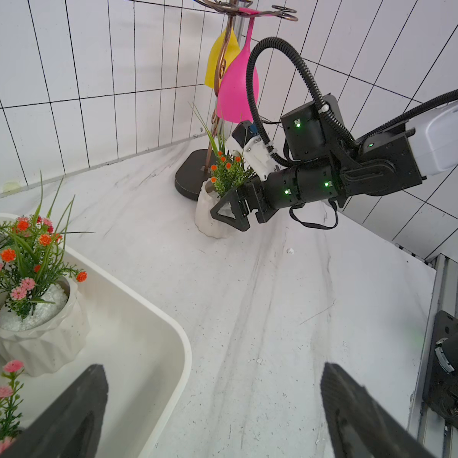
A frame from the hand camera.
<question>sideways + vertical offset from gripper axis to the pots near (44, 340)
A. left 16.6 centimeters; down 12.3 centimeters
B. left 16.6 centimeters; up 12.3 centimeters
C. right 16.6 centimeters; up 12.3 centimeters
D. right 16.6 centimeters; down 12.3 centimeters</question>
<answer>A</answer>
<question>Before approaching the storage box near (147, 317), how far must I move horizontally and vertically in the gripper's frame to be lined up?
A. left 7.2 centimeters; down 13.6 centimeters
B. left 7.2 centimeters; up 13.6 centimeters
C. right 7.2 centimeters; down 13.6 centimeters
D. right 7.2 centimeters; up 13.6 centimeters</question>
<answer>A</answer>
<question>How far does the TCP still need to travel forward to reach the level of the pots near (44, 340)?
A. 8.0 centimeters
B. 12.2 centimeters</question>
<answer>B</answer>
